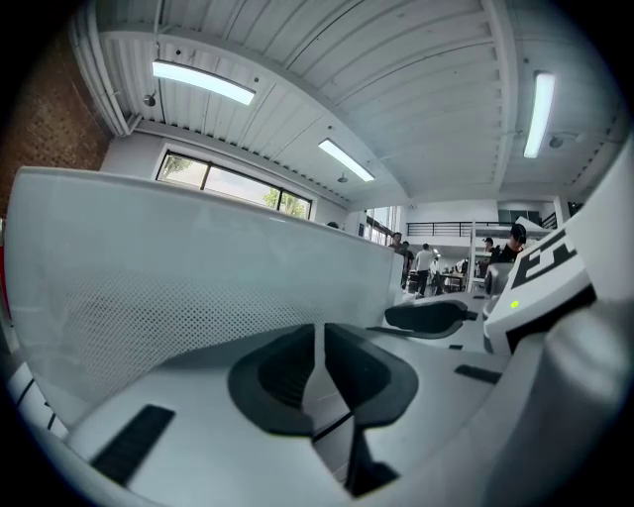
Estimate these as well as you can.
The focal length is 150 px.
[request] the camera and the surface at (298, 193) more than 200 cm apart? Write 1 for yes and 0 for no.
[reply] 1
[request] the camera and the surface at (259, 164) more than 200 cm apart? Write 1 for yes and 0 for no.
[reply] 1
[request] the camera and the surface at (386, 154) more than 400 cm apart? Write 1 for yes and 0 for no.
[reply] 0
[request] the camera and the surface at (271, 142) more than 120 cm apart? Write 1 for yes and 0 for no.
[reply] 1
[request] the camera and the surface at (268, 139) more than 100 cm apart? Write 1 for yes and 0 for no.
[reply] 1
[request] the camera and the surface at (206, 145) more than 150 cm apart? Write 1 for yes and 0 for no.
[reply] 1
